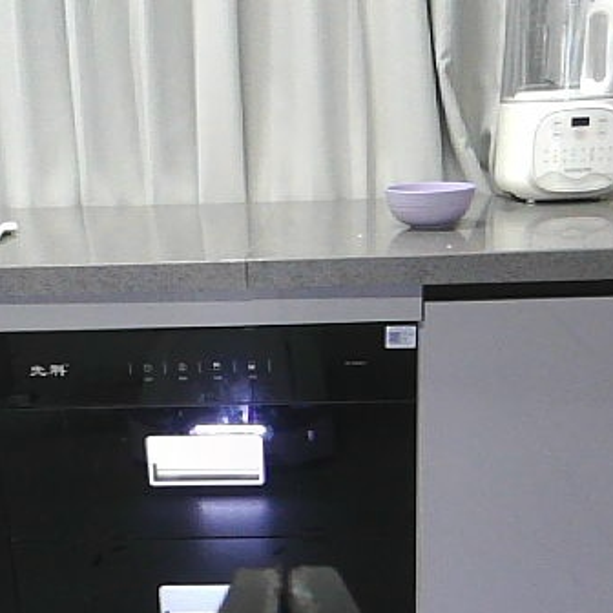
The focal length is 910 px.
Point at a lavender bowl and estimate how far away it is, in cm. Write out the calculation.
Position in the image: (424, 205)
Edges: (389, 206), (469, 206)
Apparent span = 469 - 389 = 80 px
True span ≈ 11.4 cm
Distance = focal length × true span / apparent span = 910 × 11.4 / 80 = 129.7 cm
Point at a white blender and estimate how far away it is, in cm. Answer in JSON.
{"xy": [557, 145], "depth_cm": 150.7}
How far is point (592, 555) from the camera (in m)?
1.30
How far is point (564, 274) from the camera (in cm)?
115.1
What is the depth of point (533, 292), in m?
1.17
